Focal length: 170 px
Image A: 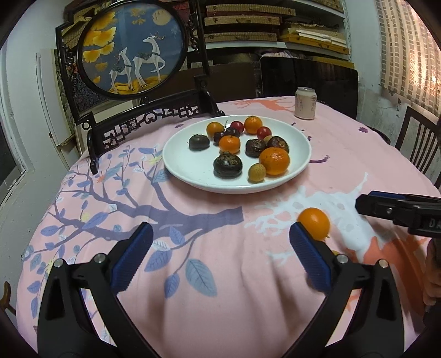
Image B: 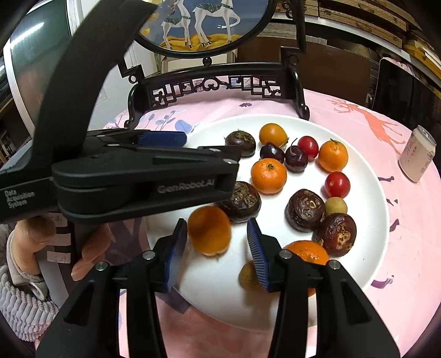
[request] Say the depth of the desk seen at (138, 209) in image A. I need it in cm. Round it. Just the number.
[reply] 22
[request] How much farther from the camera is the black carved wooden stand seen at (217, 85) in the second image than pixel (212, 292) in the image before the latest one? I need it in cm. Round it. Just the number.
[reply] 20
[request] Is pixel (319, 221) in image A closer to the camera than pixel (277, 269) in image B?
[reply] no
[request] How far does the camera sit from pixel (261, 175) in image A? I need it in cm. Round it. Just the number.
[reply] 22
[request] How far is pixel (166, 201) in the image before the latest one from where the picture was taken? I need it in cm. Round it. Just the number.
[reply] 23
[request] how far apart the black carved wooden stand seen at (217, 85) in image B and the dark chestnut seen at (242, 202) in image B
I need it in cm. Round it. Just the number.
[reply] 29
